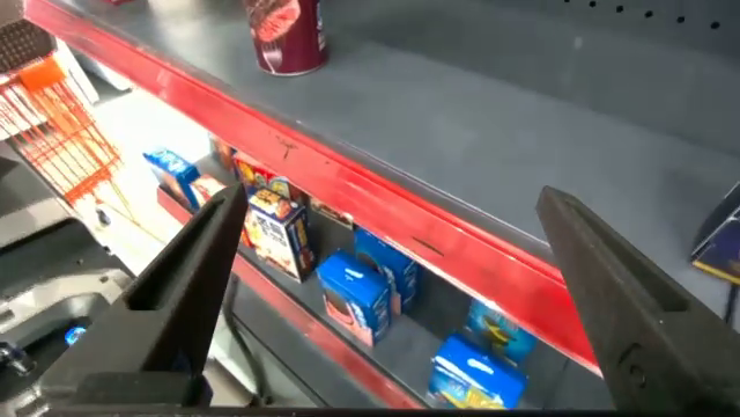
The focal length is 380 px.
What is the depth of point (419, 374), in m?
0.538
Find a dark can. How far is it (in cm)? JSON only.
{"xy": [286, 23], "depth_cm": 31.0}
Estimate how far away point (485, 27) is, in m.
0.376
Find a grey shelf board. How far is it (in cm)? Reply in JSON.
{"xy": [491, 99], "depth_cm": 29.7}
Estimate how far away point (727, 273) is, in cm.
18.1
